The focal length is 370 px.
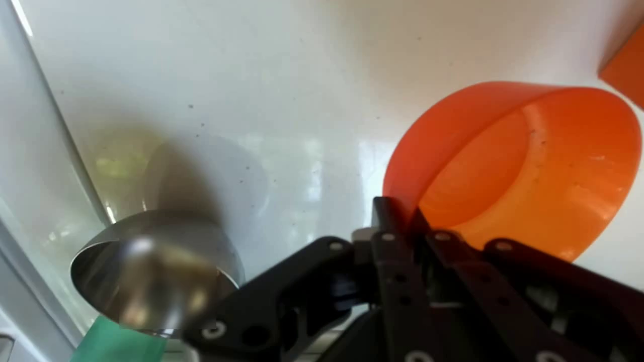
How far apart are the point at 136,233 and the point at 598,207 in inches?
10.13

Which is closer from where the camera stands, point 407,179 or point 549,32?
point 407,179

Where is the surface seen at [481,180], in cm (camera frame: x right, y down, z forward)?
(8.4, -0.1, 19.8)

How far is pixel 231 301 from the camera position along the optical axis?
0.094m

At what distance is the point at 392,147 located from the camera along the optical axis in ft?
0.839

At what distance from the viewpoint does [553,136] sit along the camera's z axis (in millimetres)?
178

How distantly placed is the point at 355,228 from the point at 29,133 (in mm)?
246

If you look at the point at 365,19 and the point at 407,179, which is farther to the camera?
the point at 365,19

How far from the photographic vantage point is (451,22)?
0.205 meters

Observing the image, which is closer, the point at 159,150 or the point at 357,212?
the point at 159,150

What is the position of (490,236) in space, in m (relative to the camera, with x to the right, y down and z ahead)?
(0.092, 0.030, 0.205)

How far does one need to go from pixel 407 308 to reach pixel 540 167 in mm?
143

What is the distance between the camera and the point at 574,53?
21.5cm

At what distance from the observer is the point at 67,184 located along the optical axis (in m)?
0.284

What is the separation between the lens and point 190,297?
12.66 inches

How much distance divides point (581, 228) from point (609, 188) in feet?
0.076

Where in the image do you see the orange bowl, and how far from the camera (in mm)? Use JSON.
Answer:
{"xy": [513, 166], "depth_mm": 195}

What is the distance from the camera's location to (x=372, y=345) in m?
0.083
